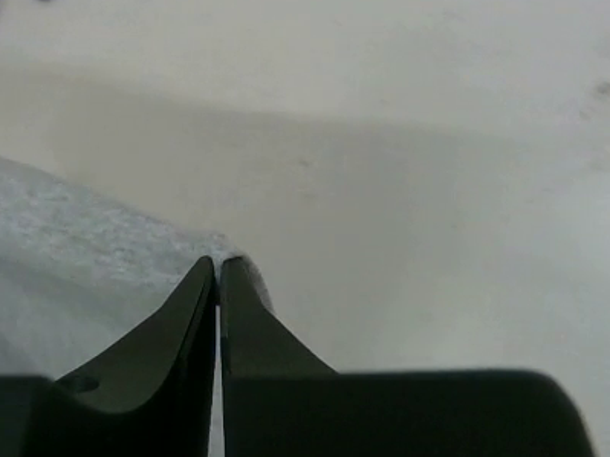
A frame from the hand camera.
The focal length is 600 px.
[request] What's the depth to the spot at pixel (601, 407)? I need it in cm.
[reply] 34 centimetres
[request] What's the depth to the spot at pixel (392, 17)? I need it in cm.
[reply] 45 centimetres
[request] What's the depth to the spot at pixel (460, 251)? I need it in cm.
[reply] 39 centimetres
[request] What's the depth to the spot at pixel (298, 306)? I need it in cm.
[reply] 44 centimetres
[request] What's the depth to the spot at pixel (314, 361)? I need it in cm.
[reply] 8 centimetres
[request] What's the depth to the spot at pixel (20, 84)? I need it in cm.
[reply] 69 centimetres
